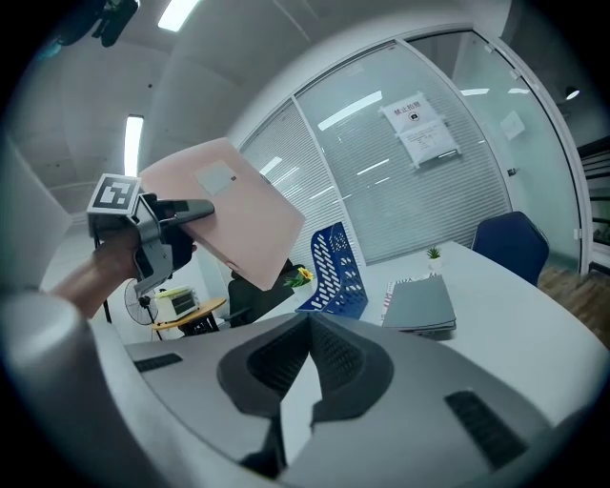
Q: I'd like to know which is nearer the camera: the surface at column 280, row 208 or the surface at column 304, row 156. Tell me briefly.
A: The surface at column 280, row 208.
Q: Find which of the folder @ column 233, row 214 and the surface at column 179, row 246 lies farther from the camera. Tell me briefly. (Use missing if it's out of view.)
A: The folder @ column 233, row 214, I'd say.
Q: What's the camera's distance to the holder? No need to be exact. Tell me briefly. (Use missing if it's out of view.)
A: Somewhere near 402 mm.
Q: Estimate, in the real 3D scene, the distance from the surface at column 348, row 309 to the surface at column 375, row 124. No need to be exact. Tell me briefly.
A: Around 1108 mm.
